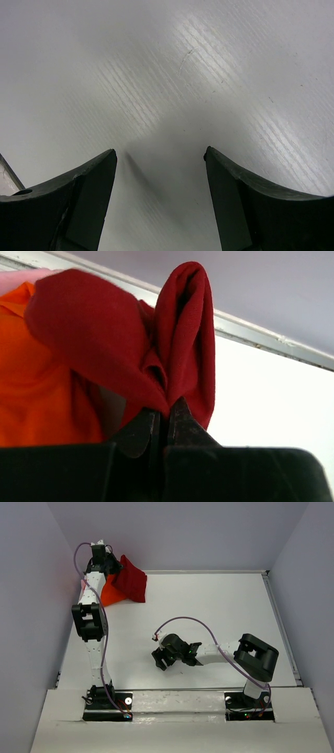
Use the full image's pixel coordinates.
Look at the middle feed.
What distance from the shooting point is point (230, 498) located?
3.0cm

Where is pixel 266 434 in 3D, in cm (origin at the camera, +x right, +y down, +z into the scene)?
(16.7, 9.8, 42.0)

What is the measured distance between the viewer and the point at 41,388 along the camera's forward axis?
0.666ft

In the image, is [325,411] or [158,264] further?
[325,411]

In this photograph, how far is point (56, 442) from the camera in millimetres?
212

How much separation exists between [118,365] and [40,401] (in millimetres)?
117

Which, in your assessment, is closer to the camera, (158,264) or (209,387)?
(209,387)

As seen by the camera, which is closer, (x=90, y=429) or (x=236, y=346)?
(x=90, y=429)

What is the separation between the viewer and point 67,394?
0.214m

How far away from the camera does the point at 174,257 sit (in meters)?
0.271

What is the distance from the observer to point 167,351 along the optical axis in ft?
0.418

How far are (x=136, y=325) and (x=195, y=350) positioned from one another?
1.38 inches

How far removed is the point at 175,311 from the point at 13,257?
227 mm

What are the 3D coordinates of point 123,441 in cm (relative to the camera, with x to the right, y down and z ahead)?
(-1.3, 2.0, 7.9)

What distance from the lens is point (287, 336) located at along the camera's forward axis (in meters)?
0.459

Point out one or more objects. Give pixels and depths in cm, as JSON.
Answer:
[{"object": "red shirt", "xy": [184, 333], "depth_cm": 12.7}]

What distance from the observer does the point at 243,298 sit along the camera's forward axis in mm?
343

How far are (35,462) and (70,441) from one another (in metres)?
0.198
